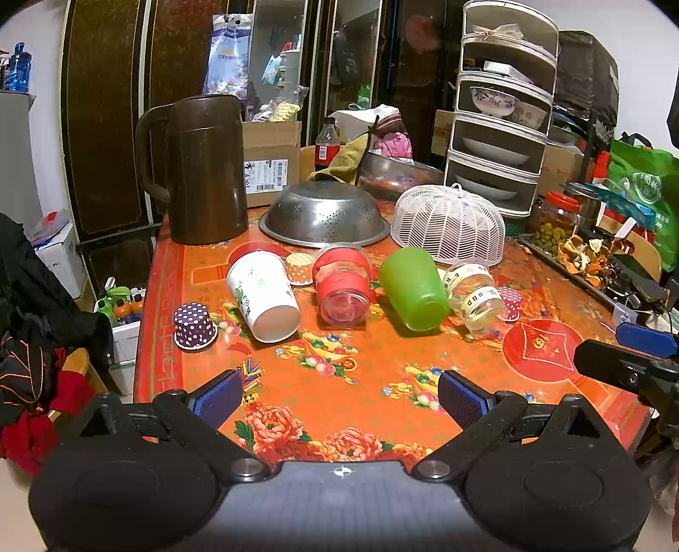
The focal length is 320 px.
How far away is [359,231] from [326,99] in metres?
0.820

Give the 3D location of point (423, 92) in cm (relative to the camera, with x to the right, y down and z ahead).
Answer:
(39.0, -95.2, 118.5)

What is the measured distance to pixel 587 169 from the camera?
30.39 inches

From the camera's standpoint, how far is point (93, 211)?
0.853 meters

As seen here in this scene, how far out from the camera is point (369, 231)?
0.554 m

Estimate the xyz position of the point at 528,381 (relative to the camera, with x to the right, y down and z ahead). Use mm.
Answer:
(211, 89, 296)

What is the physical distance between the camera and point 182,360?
289 millimetres

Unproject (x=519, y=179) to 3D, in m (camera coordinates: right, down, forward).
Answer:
(0.393, -0.263, 0.569)

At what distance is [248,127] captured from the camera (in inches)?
22.21

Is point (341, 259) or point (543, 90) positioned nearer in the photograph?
point (341, 259)

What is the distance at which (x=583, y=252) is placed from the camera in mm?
508

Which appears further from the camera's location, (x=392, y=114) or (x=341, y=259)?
(x=392, y=114)

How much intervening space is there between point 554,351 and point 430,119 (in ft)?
4.341

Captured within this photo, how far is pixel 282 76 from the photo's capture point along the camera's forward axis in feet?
3.015

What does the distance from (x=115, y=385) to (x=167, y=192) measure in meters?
0.904

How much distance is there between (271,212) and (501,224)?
420mm

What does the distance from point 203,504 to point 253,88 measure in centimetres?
117.3

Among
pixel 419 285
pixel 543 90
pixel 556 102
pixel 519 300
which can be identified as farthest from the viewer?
pixel 556 102

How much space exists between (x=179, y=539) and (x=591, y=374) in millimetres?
172

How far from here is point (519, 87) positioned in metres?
0.449

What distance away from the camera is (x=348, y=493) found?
0.171 ft

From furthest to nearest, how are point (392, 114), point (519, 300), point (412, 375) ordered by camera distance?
point (392, 114)
point (519, 300)
point (412, 375)

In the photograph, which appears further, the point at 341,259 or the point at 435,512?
the point at 341,259
